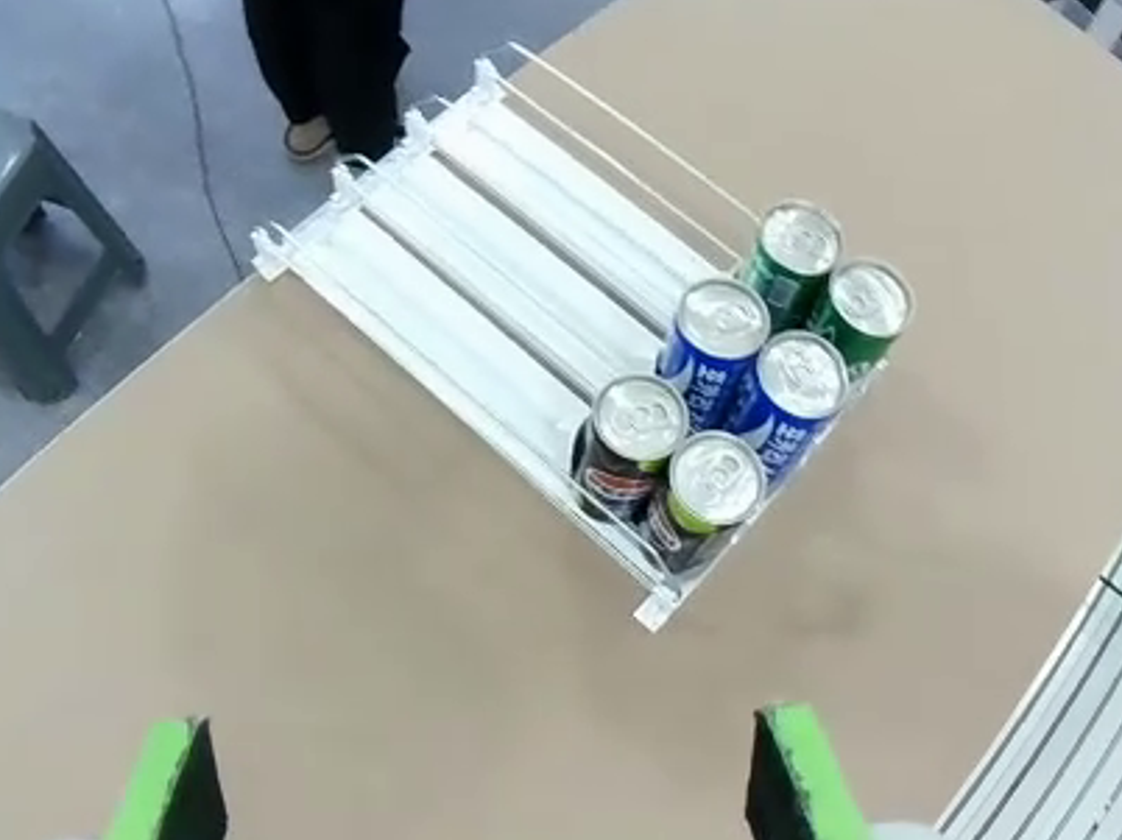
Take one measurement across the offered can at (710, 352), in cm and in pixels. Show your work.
True size ≈ 4.6 cm
Endpoints: (671, 333), (746, 371)
Size in the image = √((746 - 671)² + (371 - 333)²) = 84 px
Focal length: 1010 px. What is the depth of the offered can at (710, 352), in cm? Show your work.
Depth = focal length × true size / size in the image = 1010 × 4.6 / 84 = 55.3 cm
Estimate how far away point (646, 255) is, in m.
0.72
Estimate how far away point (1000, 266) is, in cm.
72.7
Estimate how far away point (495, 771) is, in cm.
58.0
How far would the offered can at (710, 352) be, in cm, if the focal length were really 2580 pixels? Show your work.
Depth = focal length × true size / size in the image = 2580 × 4.6 / 84 = 141.3 cm
